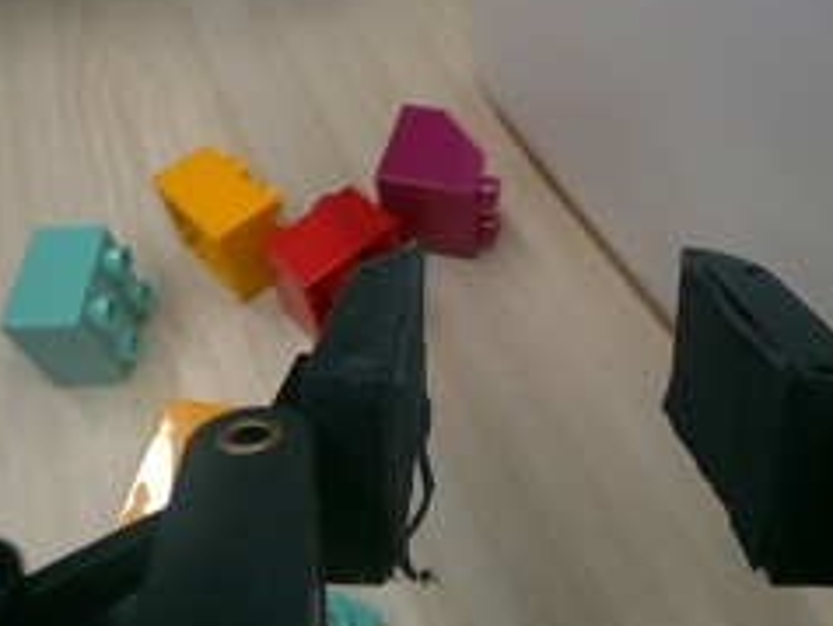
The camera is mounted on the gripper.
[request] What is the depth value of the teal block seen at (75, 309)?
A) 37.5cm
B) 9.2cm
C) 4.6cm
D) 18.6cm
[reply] D)
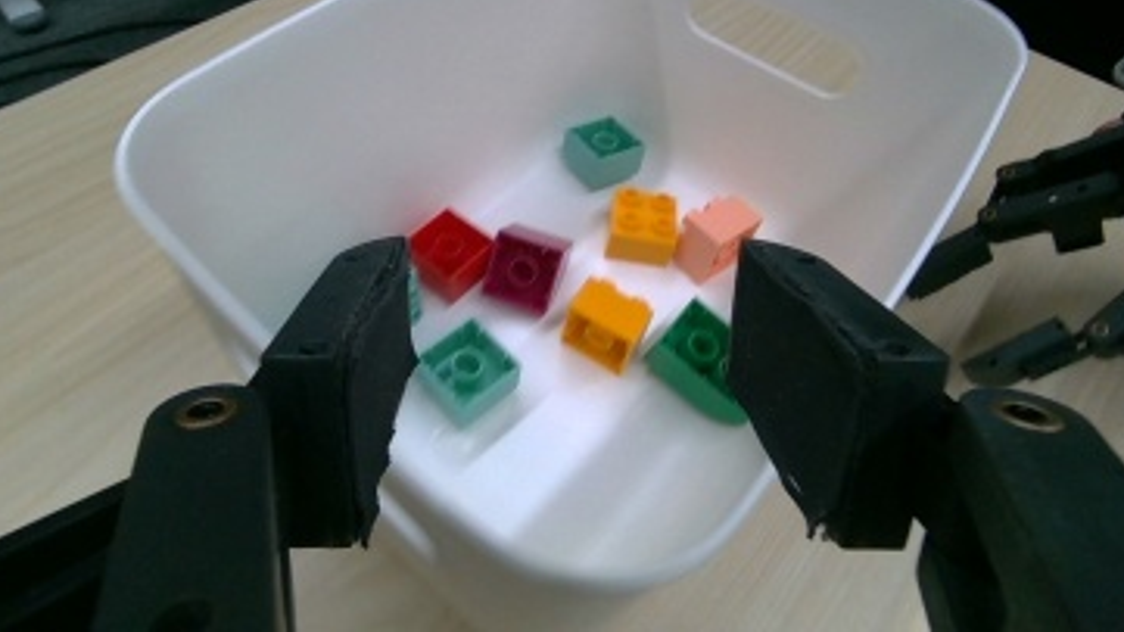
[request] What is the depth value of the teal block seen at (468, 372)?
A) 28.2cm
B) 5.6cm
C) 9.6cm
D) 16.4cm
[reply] A)
